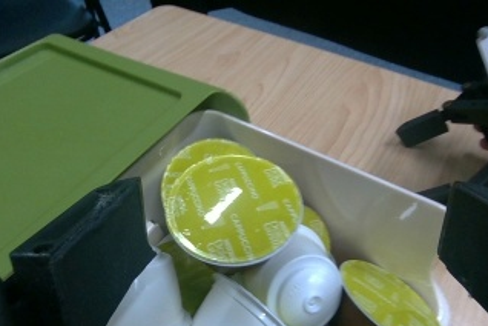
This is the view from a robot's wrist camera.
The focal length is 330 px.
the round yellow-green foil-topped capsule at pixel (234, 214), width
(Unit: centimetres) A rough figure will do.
5
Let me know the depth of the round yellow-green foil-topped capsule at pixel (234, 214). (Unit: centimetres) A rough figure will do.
12
